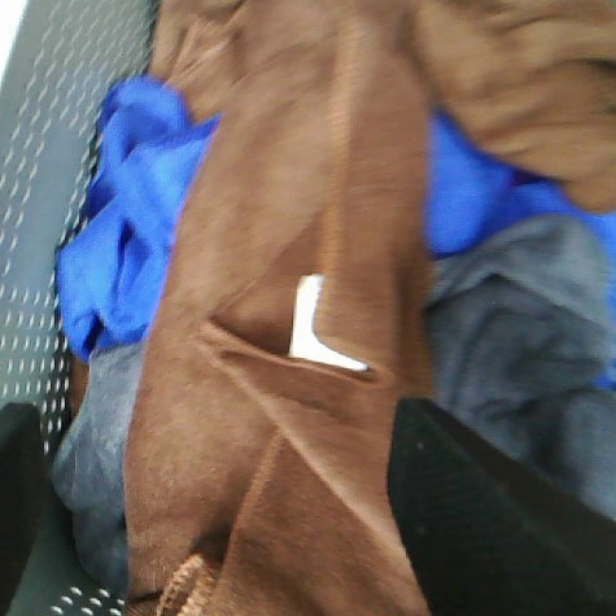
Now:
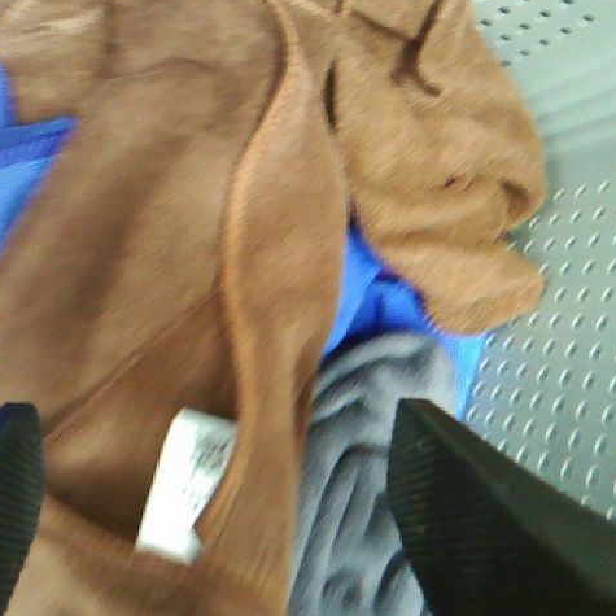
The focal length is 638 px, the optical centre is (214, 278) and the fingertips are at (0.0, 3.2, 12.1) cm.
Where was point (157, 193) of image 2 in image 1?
[279, 140]
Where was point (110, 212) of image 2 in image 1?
[249, 158]
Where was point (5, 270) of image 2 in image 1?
[188, 207]
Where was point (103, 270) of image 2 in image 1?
[251, 196]
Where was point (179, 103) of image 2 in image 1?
[288, 78]
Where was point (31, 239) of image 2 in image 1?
[201, 185]
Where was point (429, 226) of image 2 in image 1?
[524, 113]
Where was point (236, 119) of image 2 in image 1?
[329, 77]
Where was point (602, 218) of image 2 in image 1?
out of view
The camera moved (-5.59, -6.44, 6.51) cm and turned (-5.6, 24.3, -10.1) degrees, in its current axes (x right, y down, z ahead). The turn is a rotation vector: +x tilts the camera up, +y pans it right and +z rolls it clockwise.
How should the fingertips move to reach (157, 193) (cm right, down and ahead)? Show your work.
Match in image 1: (279, 140)
Lens distortion: small
Without the rotation = (279, 140) rotated by (5.6, -24.3, 10.1) degrees = (32, 55)
Parallax in y = 55 − 193 = -138 px
Pixels from centre = 55 − 278 = -223 px
Depth = (focal length × move down − pixels from centre × move ahead) / parallax = (638 × (-6.44) − (-223) × 6.51) / (-138) = (-4108.72 − (-1451.73)) / (-138) = -2656.99 / (-138) = 19.3 cm
Right of the camera = (x − centre x) × depth / focal length = (157 − 214) × 19.3 / 638 = -1.7 cm
Down from the camera = (y − centre y) × depth / focal length = (193 − 278) × 19.3 / 638 = -2.6 cm
Offset = (right, down, depth) − fingertips = (-1.7, -2.6, 19.3) − (0.0, 3.2, 12.1) = (-1.7, -5.8, 7.2) cm
Between the fingers? no
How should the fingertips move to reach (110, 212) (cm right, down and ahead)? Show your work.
Match in image 1: (249, 158)
Lens distortion: small
Without the rotation = (249, 158) rotated by (5.6, -24.3, 10.1) degrees = (-5, 65)
Parallax in y = 65 − 212 = -147 px
Pixels from centre = 65 − 278 = -213 px
Depth = (focal length × move down − pixels from centre × move ahead) / parallax = (638 × (-6.44) − (-213) × 6.51) / (-147) = (-4108.72 − (-1386.63)) / (-147) = -2722.09 / (-147) = 18.5 cm
Right of the camera = (x − centre x) × depth / focal length = (110 − 214) × 18.5 / 638 = -3.0 cm
Down from the camera = (y − centre y) × depth / focal length = (212 − 278) × 18.5 / 638 = -1.9 cm
Offset = (right, down, depth) − fingertips = (-3.0, -1.9, 18.5) − (0.0, 3.2, 12.1) = (-3.0, -5.1, 6.4) cm
Between the fingers? no
